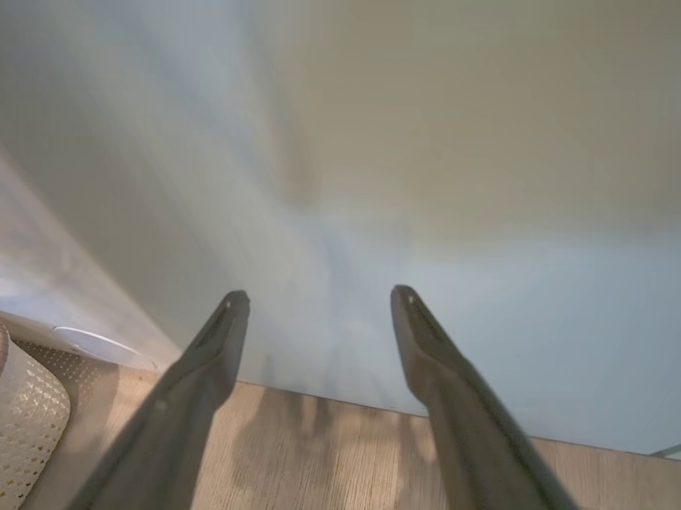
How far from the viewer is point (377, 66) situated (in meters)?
0.086

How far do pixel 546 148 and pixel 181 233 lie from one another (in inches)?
5.37

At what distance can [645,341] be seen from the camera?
17.8 centimetres

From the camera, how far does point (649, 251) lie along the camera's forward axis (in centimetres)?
12.8

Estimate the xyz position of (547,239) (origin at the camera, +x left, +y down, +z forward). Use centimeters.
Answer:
(-7.4, -0.5, 12.8)

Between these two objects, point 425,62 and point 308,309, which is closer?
point 425,62

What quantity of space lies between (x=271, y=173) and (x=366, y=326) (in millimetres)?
111

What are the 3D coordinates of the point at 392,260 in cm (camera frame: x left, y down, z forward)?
(-2.1, 0.3, 14.6)

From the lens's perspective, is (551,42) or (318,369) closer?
(551,42)

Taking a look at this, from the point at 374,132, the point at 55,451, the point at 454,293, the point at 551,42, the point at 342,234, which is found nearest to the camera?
the point at 551,42

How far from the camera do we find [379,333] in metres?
0.201

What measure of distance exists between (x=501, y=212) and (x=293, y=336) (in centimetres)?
14.5

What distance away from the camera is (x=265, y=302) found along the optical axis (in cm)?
18.7

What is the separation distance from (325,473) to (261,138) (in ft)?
1.219

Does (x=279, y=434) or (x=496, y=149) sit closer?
(x=496, y=149)

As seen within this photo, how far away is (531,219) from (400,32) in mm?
77

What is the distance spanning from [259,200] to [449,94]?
2.78 inches

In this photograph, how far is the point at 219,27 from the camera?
81mm

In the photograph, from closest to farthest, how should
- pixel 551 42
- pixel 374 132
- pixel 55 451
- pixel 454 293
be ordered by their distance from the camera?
pixel 551 42
pixel 374 132
pixel 454 293
pixel 55 451

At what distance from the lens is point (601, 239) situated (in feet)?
0.413

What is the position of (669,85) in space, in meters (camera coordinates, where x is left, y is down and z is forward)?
(-0.079, -0.041, 0.083)

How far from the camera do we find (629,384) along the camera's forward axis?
22.2 cm

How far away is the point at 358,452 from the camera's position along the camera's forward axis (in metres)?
0.378
